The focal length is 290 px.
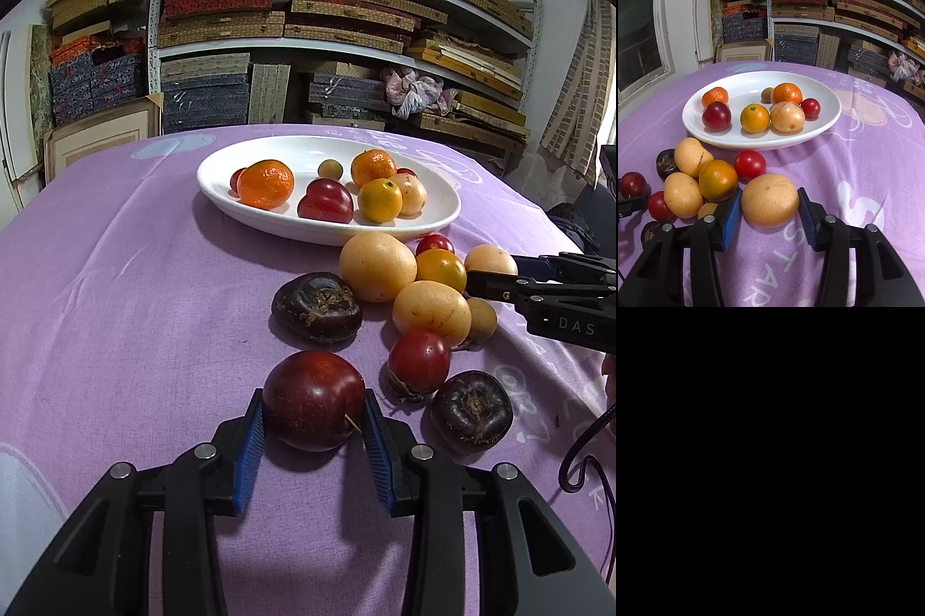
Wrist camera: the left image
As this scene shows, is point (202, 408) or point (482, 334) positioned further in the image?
point (482, 334)

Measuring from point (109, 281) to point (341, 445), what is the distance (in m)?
0.193

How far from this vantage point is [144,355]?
14.2cm

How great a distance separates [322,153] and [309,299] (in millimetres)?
282

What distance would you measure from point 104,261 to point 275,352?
6.73 inches

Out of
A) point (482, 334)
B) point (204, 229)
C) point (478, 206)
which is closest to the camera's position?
point (482, 334)

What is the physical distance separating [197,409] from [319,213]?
0.483ft

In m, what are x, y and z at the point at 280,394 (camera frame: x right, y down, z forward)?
(-0.010, 0.030, 0.098)

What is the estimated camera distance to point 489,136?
111.0cm

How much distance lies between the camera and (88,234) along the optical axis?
0.226m

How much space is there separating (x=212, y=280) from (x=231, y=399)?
3.46 inches

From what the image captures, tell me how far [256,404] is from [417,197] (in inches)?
8.86

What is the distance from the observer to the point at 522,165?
4.079 feet

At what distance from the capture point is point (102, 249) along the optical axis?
208 millimetres

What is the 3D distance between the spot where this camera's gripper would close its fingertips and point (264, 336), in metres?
0.048

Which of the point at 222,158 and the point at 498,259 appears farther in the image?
the point at 222,158

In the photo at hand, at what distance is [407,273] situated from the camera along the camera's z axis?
157mm

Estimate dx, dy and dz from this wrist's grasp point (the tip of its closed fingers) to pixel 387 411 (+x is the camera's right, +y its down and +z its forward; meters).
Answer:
(0.036, 0.009, 0.003)

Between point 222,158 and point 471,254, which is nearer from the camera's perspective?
point 471,254

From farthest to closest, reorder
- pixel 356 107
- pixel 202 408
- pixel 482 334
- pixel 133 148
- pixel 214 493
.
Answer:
1. pixel 356 107
2. pixel 133 148
3. pixel 482 334
4. pixel 202 408
5. pixel 214 493

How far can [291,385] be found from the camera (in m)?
0.098

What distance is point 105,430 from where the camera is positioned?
0.110m

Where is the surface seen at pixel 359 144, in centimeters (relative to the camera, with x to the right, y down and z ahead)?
(6.8, -22.3, 34.6)

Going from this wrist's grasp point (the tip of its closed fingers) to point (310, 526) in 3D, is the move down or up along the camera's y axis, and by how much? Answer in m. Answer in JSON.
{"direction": "down", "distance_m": 0.047}

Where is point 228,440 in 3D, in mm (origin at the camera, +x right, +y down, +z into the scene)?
(-26, 42, 85)

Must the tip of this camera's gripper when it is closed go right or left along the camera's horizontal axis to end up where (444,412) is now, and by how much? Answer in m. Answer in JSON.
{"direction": "right", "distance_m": 0.059}

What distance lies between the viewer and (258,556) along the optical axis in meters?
0.083
